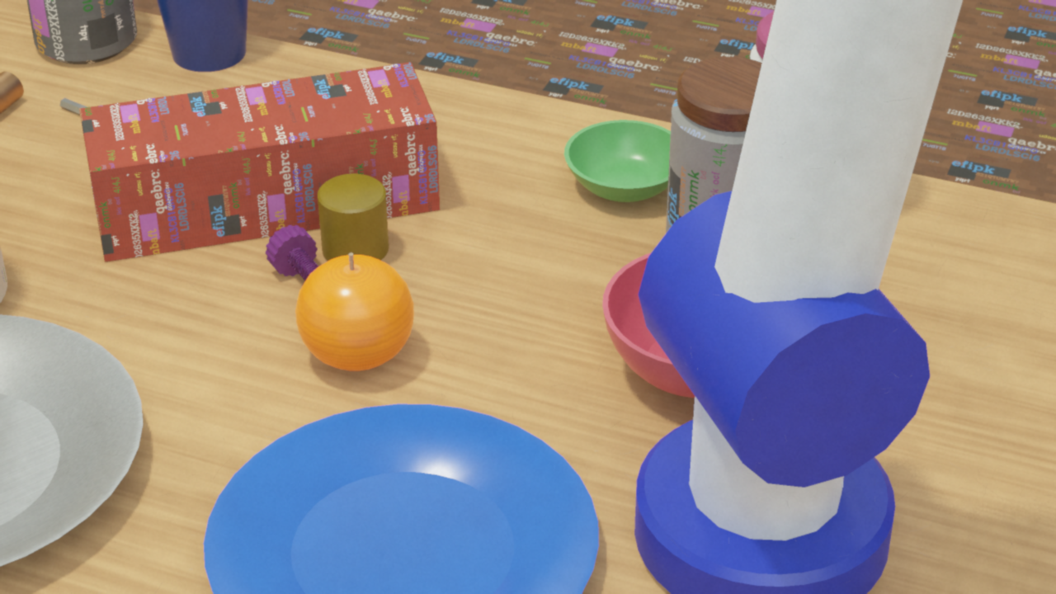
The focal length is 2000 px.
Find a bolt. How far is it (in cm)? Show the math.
Pixel: (292, 252)
Opposite edges: (275, 269), (311, 237)
Span in the image = sqrt((311 - 275)^2 + (269 - 237)^2) = 48 px
Real span ≈ 2.8 cm
Distance from the camera = focal length * real span / span in the image = 2000 * 2.8 / 48 = 116.7 cm
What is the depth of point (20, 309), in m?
1.166
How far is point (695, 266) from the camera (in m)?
0.921
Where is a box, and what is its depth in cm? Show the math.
Pixel: (255, 157)
Opposite edges: (91, 185), (436, 131)
Span in the image = sqrt((436 - 91)^2 + (185 - 131)^2) = 349 px
Real span ≈ 20.6 cm
Distance from the camera = focal length * real span / span in the image = 2000 * 20.6 / 349 = 118.1 cm
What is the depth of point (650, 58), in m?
3.210
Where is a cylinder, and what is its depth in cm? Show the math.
Pixel: (353, 217)
Opposite edges: (319, 219), (386, 216)
Span in the image = sqrt((386 - 319)^2 + (219 - 216)^2) = 67 px
Real span ≈ 3.9 cm
Distance from the camera = focal length * real span / span in the image = 2000 * 3.9 / 67 = 116.4 cm
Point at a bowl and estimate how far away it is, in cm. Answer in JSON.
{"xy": [620, 159], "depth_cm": 128.1}
